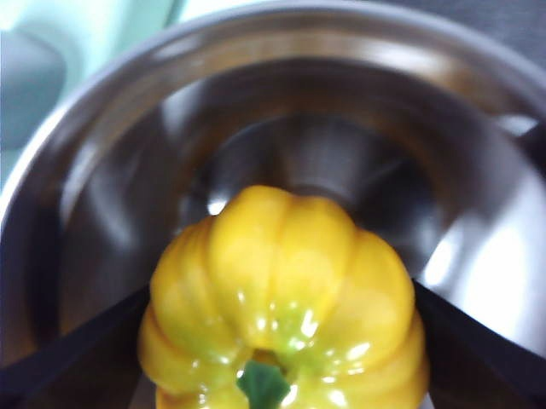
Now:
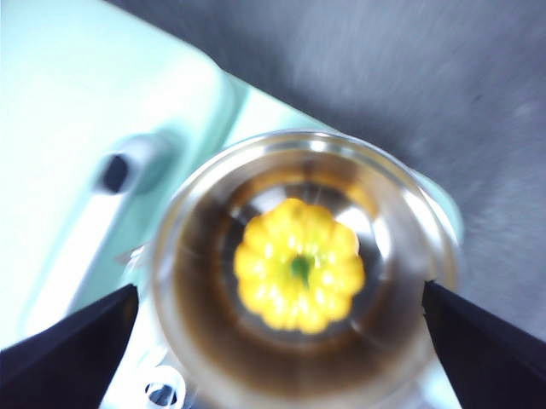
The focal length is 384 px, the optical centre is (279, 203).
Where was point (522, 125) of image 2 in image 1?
out of view
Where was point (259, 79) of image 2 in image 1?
out of view
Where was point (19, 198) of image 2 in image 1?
out of view
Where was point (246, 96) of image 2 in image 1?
out of view
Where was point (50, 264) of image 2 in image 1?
out of view
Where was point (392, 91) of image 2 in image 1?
out of view
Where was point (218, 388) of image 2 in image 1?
out of view
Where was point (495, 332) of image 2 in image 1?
on the gripper
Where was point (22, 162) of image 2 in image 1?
out of view
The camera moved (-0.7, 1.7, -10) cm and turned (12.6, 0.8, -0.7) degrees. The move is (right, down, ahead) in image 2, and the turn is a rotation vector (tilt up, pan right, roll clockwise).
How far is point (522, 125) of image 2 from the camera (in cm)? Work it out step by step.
Match in image 1: out of view, so can't triangulate
Depth by eye: about 30.6 cm
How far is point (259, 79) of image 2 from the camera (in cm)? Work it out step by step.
Match in image 1: out of view, so can't triangulate
Depth by eye: about 31.4 cm
